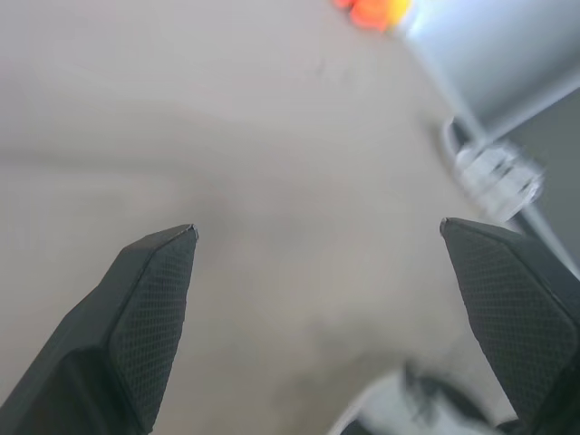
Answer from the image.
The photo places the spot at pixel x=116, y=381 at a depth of 5.9 cm.
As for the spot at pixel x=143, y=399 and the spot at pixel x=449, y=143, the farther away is the spot at pixel x=449, y=143.
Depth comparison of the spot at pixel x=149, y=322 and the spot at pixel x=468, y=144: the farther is the spot at pixel x=468, y=144.
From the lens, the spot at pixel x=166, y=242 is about 8.2 cm away.
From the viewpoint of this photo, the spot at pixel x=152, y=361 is 7.0 cm away.
